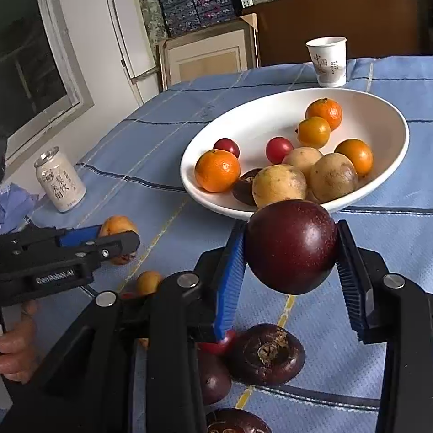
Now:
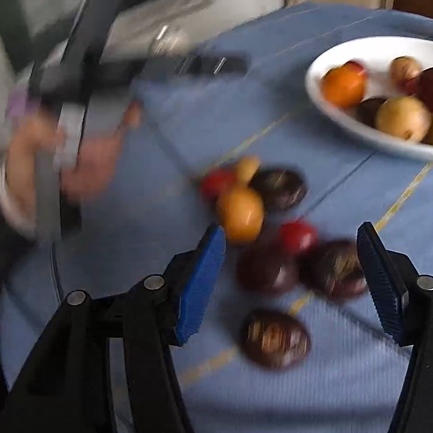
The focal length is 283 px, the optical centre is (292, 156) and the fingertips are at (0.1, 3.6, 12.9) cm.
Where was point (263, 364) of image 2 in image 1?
out of view
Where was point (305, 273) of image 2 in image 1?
[234, 371]
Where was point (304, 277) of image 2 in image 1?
[236, 375]
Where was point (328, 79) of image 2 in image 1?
[200, 167]
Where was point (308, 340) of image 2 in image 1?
[265, 429]
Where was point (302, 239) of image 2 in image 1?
[221, 338]
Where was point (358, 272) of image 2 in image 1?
[283, 352]
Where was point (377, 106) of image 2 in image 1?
[251, 181]
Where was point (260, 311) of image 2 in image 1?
[210, 416]
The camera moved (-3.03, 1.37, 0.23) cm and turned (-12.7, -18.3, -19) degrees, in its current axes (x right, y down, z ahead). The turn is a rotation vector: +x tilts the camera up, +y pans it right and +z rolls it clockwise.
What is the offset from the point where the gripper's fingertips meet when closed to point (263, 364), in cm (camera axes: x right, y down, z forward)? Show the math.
Match in image 1: out of view, so can't triangulate
Depth ≈ 12.1 cm
Right of the camera ≈ -1.6 cm
Down from the camera ≈ 11.2 cm
Offset = (right, down, depth) - fingertips = (-1.6, 11.2, 12.1) - (0.1, 3.6, 12.9) = (-1.7, 7.6, -0.8) cm
If I closed now, would that point be between the fingertips? no
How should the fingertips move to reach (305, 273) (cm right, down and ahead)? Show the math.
Match in image 1: (234, 371)
Lens distortion: too large to triangulate
Depth ≈ 16.2 cm
Right of the camera ≈ 0.8 cm
Down from the camera ≈ 7.1 cm
Offset = (right, down, depth) - fingertips = (0.8, 7.1, 16.2) - (0.1, 3.6, 12.9) = (0.7, 3.5, 3.3) cm
If I closed now, would that point be between the fingertips? no
